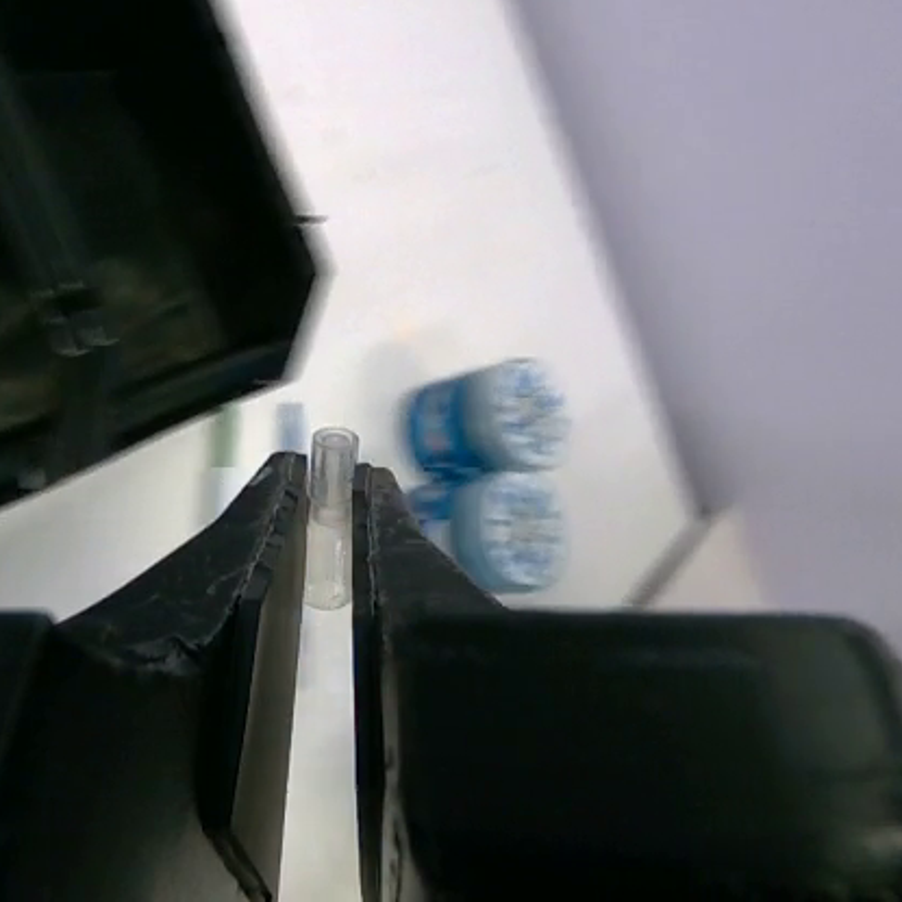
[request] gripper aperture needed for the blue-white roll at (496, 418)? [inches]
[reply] Approximately 2.1 inches.
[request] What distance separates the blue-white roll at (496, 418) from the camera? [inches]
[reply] Approximately 17.7 inches.
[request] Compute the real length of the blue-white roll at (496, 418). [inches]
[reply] Approximately 3.6 inches.
